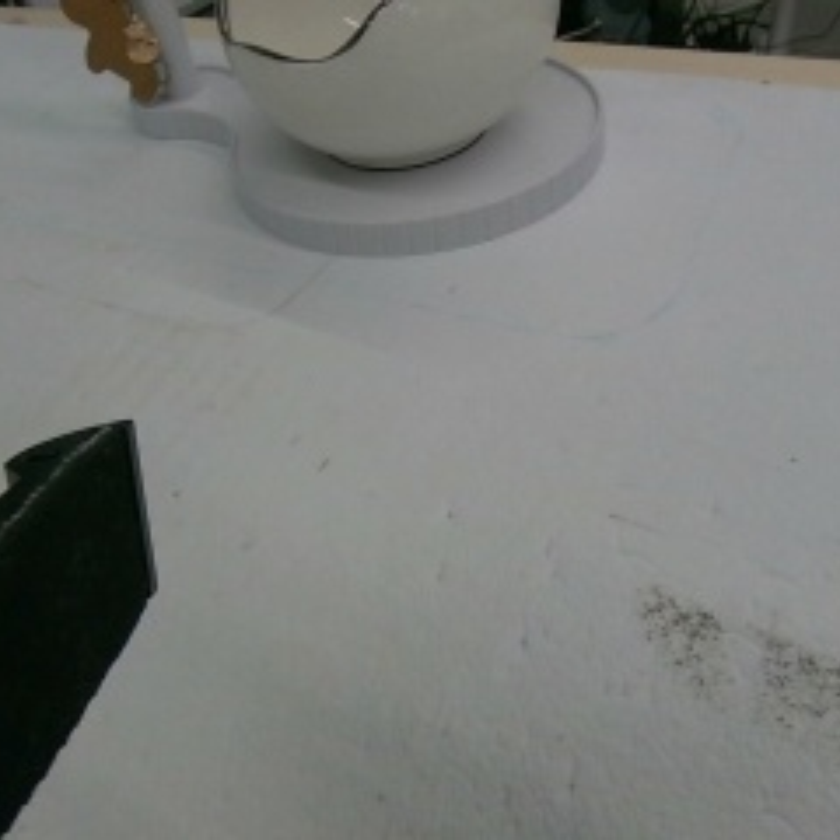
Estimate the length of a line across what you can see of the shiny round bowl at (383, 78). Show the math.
True size ≈ 10.6 cm
Edge pixels: (243, 84), (523, 84)
Size in the image = 523 - 243 = 280 px
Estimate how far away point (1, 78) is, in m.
0.49
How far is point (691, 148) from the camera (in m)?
0.32
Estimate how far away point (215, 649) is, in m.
0.19
